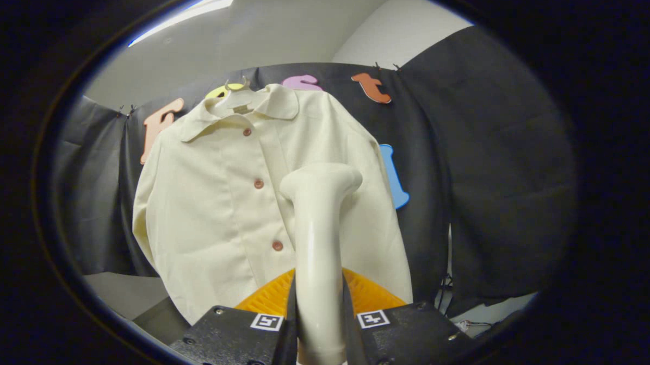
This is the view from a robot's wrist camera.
Which of the cream shirt seen at (x=224, y=209) and the cream garment steamer seen at (x=317, y=246) is the camera farther from?
[a] the cream garment steamer [b] the cream shirt
b

I'm wondering how far the cream shirt seen at (x=224, y=209) is from the cream garment steamer seen at (x=317, y=246).
[a] 16.5 centimeters [b] 35.8 centimeters [c] 24.3 centimeters
a

Please tell me the depth of pixel (x=384, y=304) as seen from the camera.
[a] 7.5 centimeters [b] 42.9 centimeters [c] 24.0 centimeters [d] 13.4 centimeters
a

